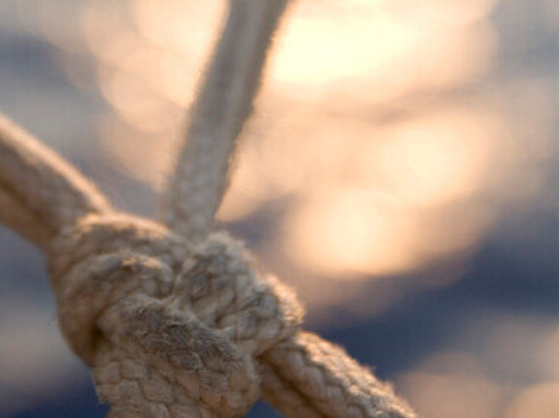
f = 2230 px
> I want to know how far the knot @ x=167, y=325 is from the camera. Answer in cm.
30.9 cm
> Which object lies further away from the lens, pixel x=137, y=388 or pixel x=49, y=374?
Pixel x=49, y=374
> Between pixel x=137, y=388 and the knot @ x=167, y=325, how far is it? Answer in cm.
1.0 cm
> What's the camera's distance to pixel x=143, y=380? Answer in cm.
30.9 cm
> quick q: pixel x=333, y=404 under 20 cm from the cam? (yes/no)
No
